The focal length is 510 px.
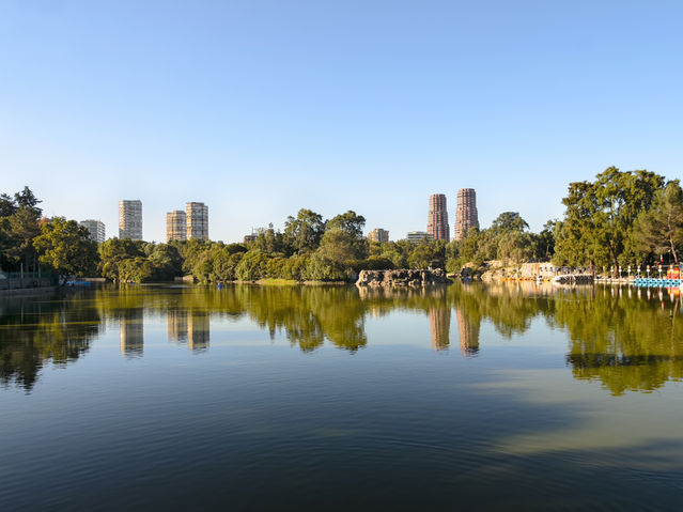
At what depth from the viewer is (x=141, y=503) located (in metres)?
8.49

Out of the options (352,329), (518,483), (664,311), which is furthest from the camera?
(664,311)

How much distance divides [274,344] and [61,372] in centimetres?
952

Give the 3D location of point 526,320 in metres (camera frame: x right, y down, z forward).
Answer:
(12.58, 4.37, 34.42)

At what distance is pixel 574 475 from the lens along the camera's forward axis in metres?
9.32

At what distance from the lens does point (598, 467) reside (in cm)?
964

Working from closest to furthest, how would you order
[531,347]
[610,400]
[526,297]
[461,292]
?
1. [610,400]
2. [531,347]
3. [526,297]
4. [461,292]

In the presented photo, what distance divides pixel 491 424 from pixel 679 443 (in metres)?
3.87

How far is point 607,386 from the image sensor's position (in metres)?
15.7

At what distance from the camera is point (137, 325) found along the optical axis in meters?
34.3

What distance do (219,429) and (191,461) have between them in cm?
192

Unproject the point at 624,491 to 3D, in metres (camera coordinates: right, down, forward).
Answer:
(4.85, 4.03, 8.66)

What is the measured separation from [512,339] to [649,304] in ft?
82.8

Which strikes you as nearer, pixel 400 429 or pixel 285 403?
pixel 400 429

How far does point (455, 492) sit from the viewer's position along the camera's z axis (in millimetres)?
8743

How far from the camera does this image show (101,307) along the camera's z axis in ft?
165

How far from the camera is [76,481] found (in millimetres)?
9415

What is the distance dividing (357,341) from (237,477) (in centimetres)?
1673

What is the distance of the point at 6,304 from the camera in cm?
5530

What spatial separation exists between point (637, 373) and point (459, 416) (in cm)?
854

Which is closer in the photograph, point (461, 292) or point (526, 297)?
point (526, 297)

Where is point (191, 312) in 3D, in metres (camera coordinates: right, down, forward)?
(-12.82, 4.87, 43.33)

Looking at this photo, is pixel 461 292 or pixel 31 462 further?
pixel 461 292
